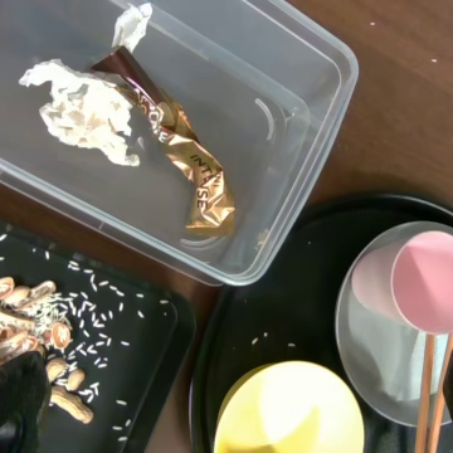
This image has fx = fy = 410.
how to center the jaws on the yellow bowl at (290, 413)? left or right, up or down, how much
The sideways and vertical offset from the gripper's axis to the yellow bowl is 3.5 centimetres right and 22.5 centimetres down.

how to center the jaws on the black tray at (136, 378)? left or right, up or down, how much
The sideways and vertical offset from the gripper's axis to the black tray at (136, 378) is 9.0 centimetres left and 17.9 centimetres down.

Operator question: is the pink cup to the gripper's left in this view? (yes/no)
no

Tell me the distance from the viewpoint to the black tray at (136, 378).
Relative to the camera, the black tray at (136, 378) sits at a depth of 32.5 centimetres.

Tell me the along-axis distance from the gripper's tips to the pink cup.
The axial distance from the jaws to the pink cup is 20.2 centimetres.

